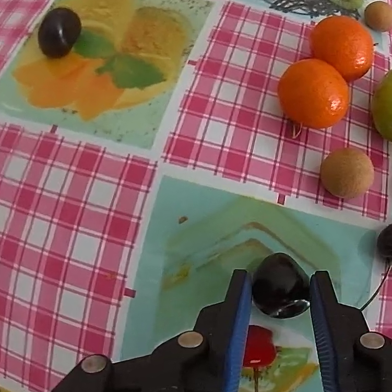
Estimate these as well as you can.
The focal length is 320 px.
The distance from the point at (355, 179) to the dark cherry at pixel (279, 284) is 6.1 cm.
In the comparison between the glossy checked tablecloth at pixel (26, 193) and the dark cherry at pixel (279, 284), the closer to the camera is the dark cherry.
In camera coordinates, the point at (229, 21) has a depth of 18.3 cm.
